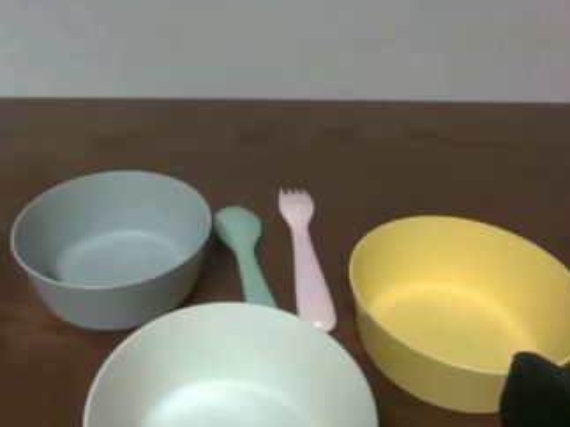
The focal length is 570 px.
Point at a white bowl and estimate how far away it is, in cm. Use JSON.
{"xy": [230, 406], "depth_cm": 28.5}
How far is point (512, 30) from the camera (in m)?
0.53
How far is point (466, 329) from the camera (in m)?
0.33
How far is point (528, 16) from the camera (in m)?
0.52
